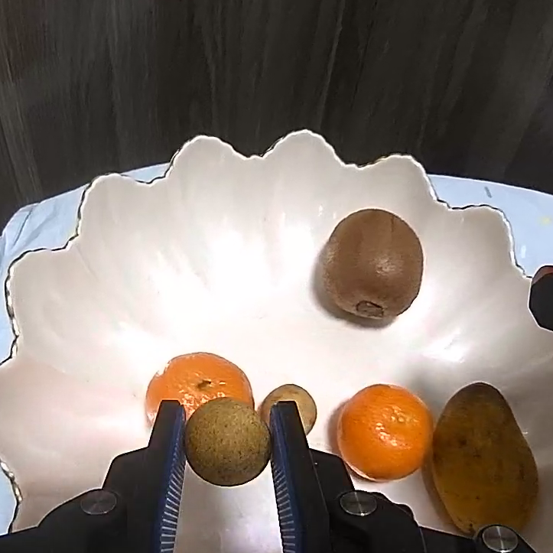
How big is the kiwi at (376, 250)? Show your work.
Actual span ~ 5.9 cm
Endpoints: (356, 315), (389, 211)
Span in pixels = sqrt((389 - 356)**2 + (315 - 211)**2) = 109 px
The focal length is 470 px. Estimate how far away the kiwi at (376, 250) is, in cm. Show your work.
Depth = focal length * actual span / span in pixels = 470 * 5.9 / 109 = 25.4 cm
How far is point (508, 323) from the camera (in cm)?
23.1
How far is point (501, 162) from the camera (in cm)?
46.4
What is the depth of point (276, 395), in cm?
20.8
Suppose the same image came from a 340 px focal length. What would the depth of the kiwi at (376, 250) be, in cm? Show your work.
Depth = focal length * actual span / span in pixels = 340 * 5.9 / 109 = 18.4 cm
